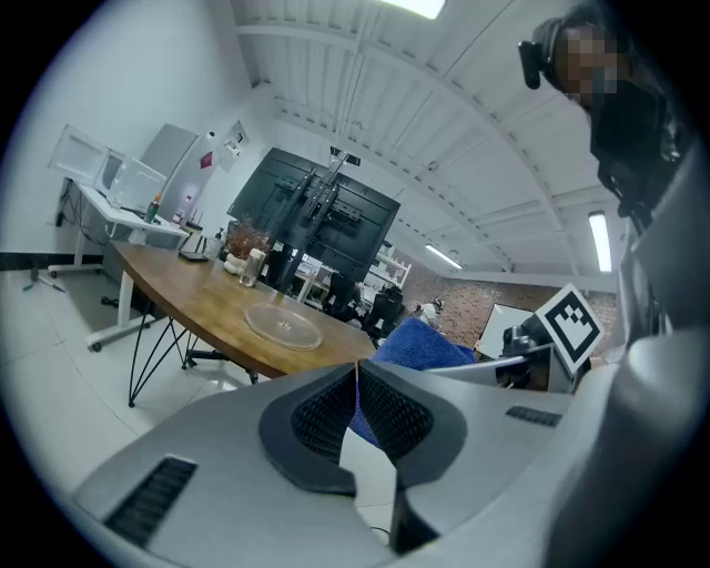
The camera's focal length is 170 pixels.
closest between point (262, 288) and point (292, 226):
point (262, 288)
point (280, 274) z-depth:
2.21 m
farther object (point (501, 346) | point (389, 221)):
point (501, 346)
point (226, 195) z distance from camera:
2.00 m
